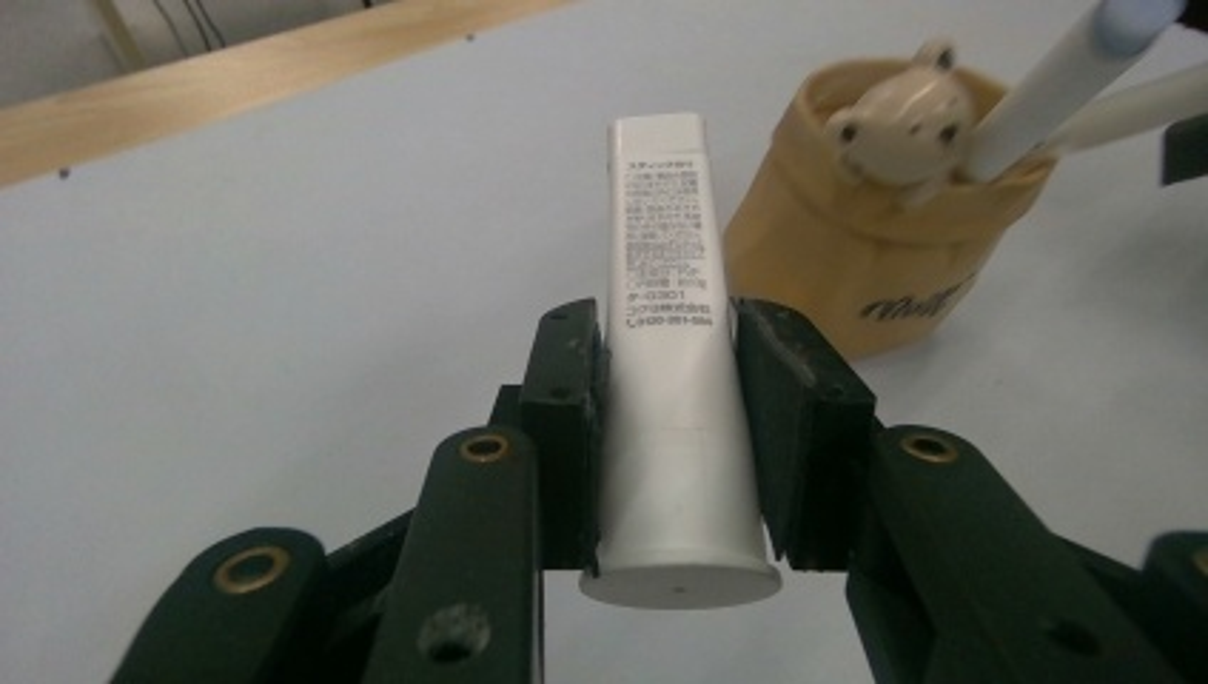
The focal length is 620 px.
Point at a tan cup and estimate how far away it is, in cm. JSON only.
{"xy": [861, 260], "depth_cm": 17.9}
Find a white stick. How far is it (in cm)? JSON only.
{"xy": [1118, 29], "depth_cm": 10.4}
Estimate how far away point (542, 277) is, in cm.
23.7
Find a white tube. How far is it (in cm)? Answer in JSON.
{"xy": [682, 548], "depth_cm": 7.6}
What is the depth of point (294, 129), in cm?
28.4
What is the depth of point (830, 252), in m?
0.182
